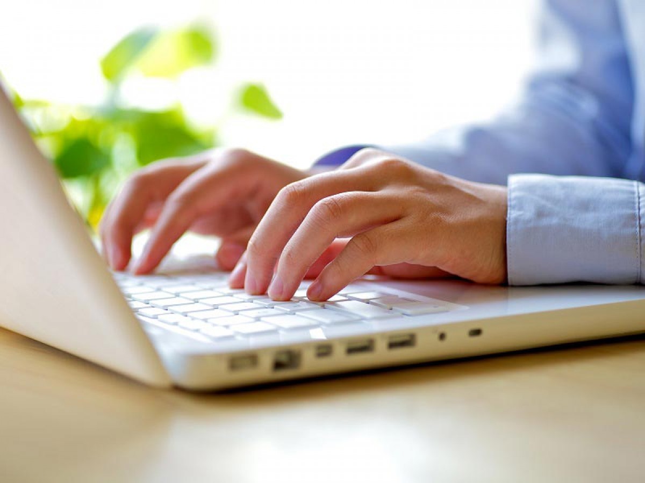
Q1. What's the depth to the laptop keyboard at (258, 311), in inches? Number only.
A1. 19.5

